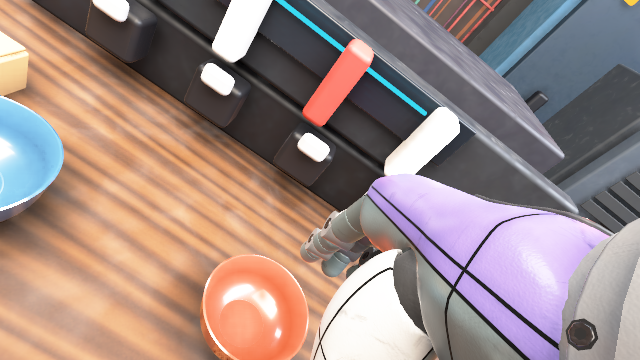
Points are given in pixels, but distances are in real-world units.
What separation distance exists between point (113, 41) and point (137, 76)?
7.8 centimetres

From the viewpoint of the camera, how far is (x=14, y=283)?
0.251 meters

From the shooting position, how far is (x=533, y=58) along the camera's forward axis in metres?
1.718

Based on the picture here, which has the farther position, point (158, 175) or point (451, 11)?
point (451, 11)

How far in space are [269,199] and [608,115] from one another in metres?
1.015

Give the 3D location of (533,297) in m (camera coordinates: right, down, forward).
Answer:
(0.034, 0.019, 0.056)

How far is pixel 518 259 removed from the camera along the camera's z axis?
0.061m

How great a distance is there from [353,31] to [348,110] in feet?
0.291

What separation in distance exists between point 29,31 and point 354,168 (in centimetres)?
43.0

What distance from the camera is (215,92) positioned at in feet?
1.309

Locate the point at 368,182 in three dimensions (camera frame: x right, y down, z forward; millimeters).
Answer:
(67, 3, 480)

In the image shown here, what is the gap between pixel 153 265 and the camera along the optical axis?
0.315 meters

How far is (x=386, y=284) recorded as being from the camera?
0.086m

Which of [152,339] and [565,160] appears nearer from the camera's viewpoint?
[152,339]

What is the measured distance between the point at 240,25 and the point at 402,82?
0.591ft

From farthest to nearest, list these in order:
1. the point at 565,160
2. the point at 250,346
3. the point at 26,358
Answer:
the point at 565,160 > the point at 250,346 > the point at 26,358

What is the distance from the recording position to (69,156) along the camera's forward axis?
338 millimetres

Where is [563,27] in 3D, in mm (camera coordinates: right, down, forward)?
(1144, -717, 1622)

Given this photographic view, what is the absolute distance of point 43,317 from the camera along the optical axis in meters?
0.248

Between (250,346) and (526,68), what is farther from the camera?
(526,68)

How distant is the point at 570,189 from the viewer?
3.105ft

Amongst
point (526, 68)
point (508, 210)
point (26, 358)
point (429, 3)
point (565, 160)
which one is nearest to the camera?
point (508, 210)
